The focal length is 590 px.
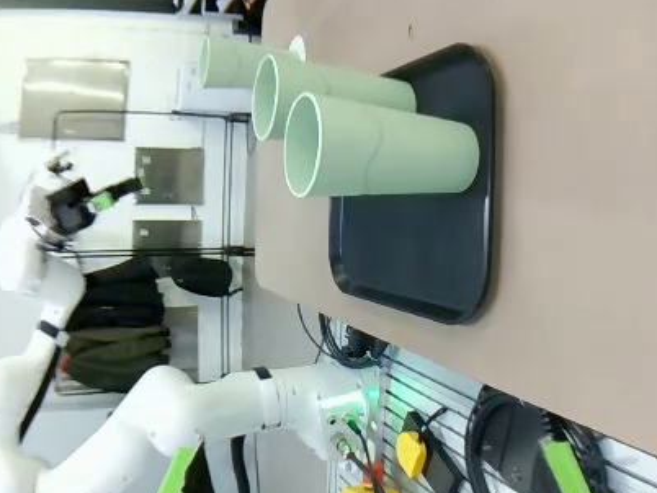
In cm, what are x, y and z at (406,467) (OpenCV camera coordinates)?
(11.5, 33.1, 83.9)

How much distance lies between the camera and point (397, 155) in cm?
47.9

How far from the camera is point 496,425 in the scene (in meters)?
0.691

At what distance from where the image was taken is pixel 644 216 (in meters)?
0.350

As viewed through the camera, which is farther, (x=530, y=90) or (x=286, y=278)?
(x=286, y=278)

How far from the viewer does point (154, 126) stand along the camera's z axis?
13.882 ft

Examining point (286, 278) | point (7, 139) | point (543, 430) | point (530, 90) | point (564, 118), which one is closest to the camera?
point (564, 118)

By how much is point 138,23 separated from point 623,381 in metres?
4.511

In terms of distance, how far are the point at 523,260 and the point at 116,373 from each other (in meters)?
3.926

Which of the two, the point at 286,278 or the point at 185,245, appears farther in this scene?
the point at 185,245

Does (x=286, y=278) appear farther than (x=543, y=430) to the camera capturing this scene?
Yes

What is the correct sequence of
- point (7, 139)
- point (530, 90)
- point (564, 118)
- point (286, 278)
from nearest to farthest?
point (564, 118)
point (530, 90)
point (286, 278)
point (7, 139)

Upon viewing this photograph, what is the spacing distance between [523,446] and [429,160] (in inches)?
14.53

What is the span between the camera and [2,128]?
152.52 inches

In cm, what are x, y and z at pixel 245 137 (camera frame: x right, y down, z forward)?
(-63.2, -83.4, 445.8)

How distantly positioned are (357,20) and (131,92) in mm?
3828

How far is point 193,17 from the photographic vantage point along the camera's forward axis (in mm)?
4302

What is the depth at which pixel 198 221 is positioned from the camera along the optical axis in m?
4.354

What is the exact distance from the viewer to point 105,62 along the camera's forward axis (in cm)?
409.4

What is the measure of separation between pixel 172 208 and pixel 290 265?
11.434 ft

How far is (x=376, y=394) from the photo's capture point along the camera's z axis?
98.4cm

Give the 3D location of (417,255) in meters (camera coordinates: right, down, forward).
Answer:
(0.093, 0.009, 0.617)

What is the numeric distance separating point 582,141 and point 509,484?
17.81 inches
